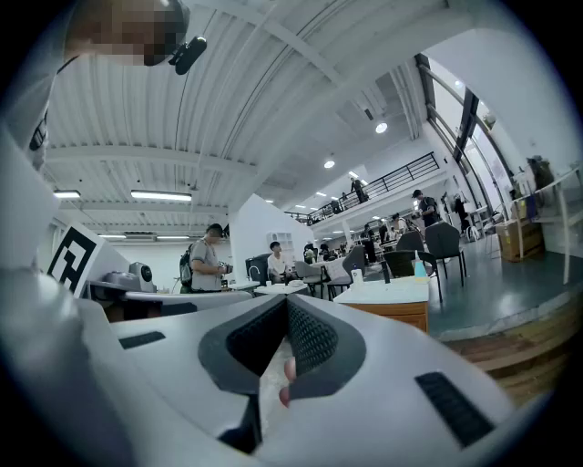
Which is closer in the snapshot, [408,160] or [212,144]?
[212,144]

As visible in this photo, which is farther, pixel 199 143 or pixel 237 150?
pixel 237 150

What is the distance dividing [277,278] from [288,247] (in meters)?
2.534

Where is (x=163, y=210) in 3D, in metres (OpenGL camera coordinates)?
(-3.105, 0.433, -2.664)

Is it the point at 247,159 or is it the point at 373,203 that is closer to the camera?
the point at 247,159

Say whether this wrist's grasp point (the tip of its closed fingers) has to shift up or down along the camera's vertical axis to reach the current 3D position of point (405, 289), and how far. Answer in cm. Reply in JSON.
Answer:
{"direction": "down", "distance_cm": 33.7}

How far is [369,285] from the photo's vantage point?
3.228 feet

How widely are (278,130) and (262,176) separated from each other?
858mm

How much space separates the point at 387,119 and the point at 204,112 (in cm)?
635.9

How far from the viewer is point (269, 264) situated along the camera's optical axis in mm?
2707

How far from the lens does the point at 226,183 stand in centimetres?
273.3

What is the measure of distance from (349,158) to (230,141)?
6.539 metres

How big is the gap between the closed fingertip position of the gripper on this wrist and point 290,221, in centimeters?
580.8

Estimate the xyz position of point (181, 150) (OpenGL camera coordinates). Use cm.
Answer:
(-160.6, 116.0, -156.7)

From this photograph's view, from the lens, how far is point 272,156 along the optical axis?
1952mm

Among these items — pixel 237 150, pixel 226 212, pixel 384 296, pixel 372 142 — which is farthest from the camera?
pixel 372 142

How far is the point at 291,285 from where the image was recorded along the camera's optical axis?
5.522 ft

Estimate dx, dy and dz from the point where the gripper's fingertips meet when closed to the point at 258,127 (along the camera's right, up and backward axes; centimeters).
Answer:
(-42.0, 142.9, -150.1)

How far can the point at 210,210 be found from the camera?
3.502 metres

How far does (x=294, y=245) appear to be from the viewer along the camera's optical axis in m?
5.411

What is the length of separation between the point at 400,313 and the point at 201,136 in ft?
8.786

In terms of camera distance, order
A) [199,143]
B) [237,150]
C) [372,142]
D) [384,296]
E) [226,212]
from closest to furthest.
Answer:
[384,296], [199,143], [237,150], [226,212], [372,142]

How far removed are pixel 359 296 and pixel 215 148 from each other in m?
2.501

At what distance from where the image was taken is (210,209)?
3.505 metres

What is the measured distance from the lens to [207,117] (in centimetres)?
126.4

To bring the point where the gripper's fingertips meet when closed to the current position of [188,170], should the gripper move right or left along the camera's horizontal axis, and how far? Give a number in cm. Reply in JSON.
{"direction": "left", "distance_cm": 177.0}

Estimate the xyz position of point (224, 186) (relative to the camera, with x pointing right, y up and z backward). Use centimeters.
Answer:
(-143.8, 91.5, -280.8)
